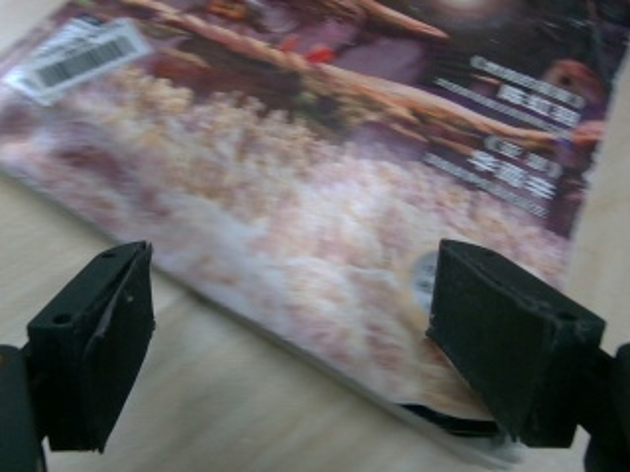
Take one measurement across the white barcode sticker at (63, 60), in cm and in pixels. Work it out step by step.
True size ≈ 4.9 cm
Edge pixels: (15, 86), (133, 24)
Size in the image = √((133 - 15)² + (86 - 24)²) = 133 px
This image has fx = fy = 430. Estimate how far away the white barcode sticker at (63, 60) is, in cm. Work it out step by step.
Distance = focal length · true size / size in the image = 430 · 4.9 / 133 = 15.8 cm
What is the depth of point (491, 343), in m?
0.076
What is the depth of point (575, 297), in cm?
12.1
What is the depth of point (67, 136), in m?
0.141
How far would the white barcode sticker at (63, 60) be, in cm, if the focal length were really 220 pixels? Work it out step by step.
Distance = focal length · true size / size in the image = 220 · 4.9 / 133 = 8.1 cm
